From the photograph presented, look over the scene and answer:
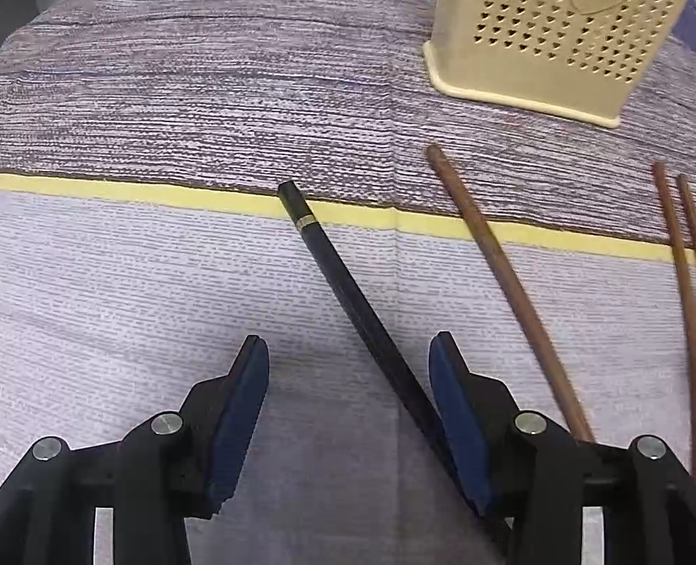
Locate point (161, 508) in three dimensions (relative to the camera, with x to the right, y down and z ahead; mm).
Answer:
(-30, 38, 58)

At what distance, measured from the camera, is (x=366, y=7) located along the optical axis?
26.5 cm

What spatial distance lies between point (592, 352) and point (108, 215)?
0.652 ft

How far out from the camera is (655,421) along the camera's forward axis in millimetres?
128

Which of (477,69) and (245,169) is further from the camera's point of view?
(477,69)

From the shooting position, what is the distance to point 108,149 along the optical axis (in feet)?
0.560

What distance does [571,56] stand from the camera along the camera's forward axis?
0.182 metres

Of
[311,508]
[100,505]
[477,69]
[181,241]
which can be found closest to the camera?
[100,505]

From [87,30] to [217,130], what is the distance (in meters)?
0.184

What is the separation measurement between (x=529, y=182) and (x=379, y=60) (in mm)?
115

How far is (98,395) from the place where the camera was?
4.64 inches

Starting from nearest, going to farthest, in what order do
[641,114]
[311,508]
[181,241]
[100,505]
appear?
[100,505] → [311,508] → [181,241] → [641,114]

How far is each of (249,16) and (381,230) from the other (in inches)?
7.74

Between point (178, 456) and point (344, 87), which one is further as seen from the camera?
point (344, 87)

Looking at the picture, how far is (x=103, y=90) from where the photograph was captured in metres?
0.193

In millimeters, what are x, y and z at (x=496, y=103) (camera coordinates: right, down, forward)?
(85, -99, 213)

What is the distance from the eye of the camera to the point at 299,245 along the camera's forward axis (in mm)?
154

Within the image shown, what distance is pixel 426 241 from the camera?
161 millimetres

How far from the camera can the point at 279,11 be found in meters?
0.250

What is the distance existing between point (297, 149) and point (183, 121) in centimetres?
6.1

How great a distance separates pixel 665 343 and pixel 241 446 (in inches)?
6.70

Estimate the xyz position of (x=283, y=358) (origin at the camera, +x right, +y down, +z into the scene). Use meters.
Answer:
(-0.020, 0.024, 0.133)

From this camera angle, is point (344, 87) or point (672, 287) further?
point (344, 87)
